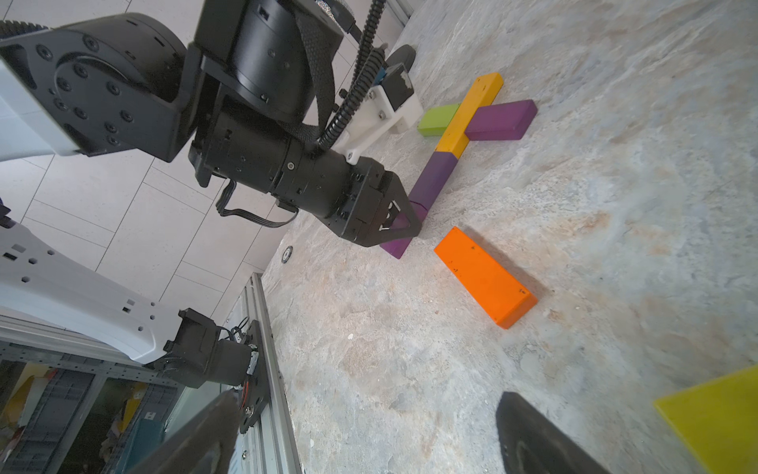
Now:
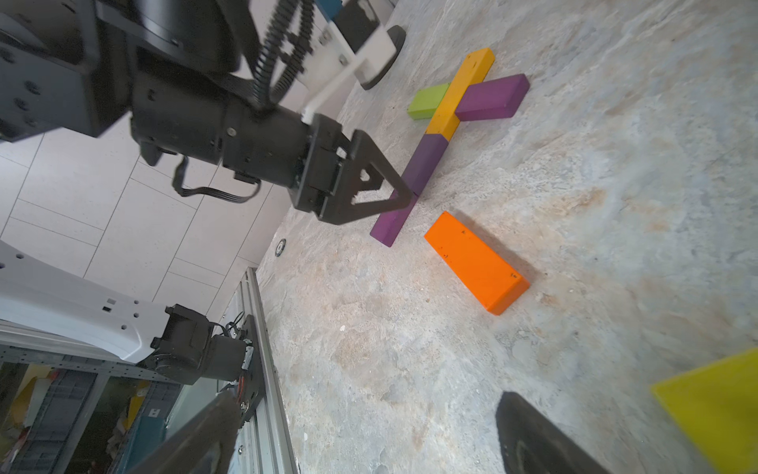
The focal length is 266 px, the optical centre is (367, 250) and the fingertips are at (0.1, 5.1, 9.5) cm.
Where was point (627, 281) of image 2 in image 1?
[630, 300]
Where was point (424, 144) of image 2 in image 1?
[434, 161]
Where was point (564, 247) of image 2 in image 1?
[571, 266]
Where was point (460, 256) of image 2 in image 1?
[469, 270]
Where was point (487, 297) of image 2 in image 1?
[496, 311]
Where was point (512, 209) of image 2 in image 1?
[520, 227]
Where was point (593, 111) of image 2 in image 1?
[598, 138]
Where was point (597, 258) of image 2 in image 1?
[602, 278]
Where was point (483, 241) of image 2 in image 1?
[492, 257]
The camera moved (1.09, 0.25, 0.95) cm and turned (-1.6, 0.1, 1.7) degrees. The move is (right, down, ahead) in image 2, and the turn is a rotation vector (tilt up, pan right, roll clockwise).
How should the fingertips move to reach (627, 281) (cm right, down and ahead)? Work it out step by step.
In image 1: (630, 300)
Lens distortion: small
Without the rotation = (630, 300) rotated by (1.6, -0.1, -1.7) degrees = (629, 285)
Shift in y = 285 - 281 = 4 px, too small to triangulate
Depth ≈ 13.6 cm
Right of the camera ≈ 13.4 cm
Down from the camera ≈ 1.4 cm
From the fingertips = (right, down, depth) - fingertips = (13.4, 1.4, 13.6) - (0.1, 5.1, 9.5) = (13.3, -3.7, 4.1) cm
Between the fingers? no
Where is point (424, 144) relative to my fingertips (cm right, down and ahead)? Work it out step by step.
In image 1: (434, 161)
Lens distortion: small
Without the rotation = (434, 161) rotated by (1.6, -0.1, -1.7) degrees = (431, 151)
Shift in x = 431 - 424 = 7 px, too small to triangulate
Depth ≈ 29.1 cm
Right of the camera ≈ 6.3 cm
Down from the camera ≈ -10.8 cm
From the fingertips = (right, down, depth) - fingertips = (6.3, -10.8, 29.1) - (0.1, 5.1, 9.5) = (6.2, -15.9, 19.6) cm
Between the fingers? no
